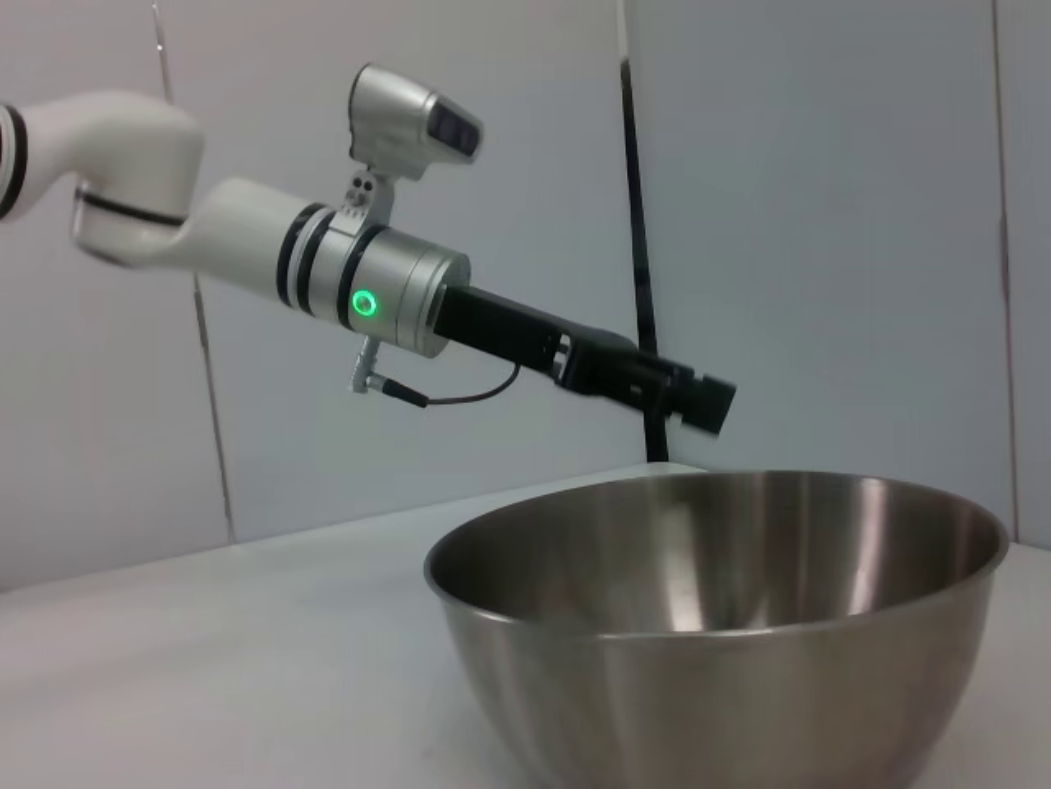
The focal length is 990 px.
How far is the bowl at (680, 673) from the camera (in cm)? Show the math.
Physical span ≈ 17.4 cm
Edges: (450, 630), (981, 630)
Apparent span = 981 − 450 = 531 px
Distance = focal length × physical span / apparent span = 990 × 17.4 / 531 = 32.4 cm
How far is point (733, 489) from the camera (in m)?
0.48
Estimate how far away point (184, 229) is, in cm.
49.2
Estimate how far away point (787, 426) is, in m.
0.81
